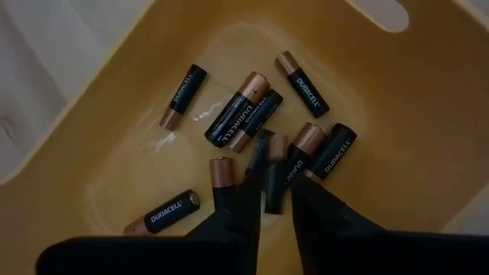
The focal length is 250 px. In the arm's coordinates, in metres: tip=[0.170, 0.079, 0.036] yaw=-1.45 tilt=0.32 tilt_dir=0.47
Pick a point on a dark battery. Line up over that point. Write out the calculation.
Dark battery: at (273, 160)
Going straight down, the gripper lands at: (271, 168)
Error right in the picture ~ 0.002 m
Error up in the picture ~ 0.005 m
Picture right, in the arm's axes = (cos(yaw), sin(yaw)) = (cos(-1.45), sin(-1.45)) = (0.121, -0.993)
Picture up, in the arm's axes = (-sin(yaw), cos(yaw)) = (0.993, 0.121)
Move = error right * picture right + error up * picture up = 0.002 * (0.121, -0.993) + 0.005 * (0.993, 0.121) = (0.005, -0.001) m
Goal = tip + move = (0.170, 0.079) + (0.005, -0.001) = (0.175, 0.078) m
Length of the move = sqrt(0.005**2 + (-0.001)**2) = 0.005 m
Lined up before the move (within 0.02 m)? 0.005 < 0.02, so yes
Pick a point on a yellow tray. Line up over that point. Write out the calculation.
Yellow tray: at (91, 121)
Going straight down, the gripper lands at: (271, 168)
Error right in the picture ~ -0.096 m
Error up in the picture ~ 0.026 m
Picture right, in the arm's axes = (cos(yaw), sin(yaw)) = (cos(-1.45), sin(-1.45)) = (0.121, -0.993)
Picture up, in the arm's axes = (-sin(yaw), cos(yaw)) = (0.993, 0.121)
Move = error right * picture right + error up * picture up = -0.096 * (0.121, -0.993) + 0.026 * (0.993, 0.121) = (0.014, 0.098) m
Goal = tip + move = (0.170, 0.079) + (0.014, 0.098) = (0.184, 0.177) m
Length of the move = sqrt(0.014**2 + 0.098**2) = 0.099 m
Lined up before the move (within 0.02 m)? 0.099 >= 0.02, so no
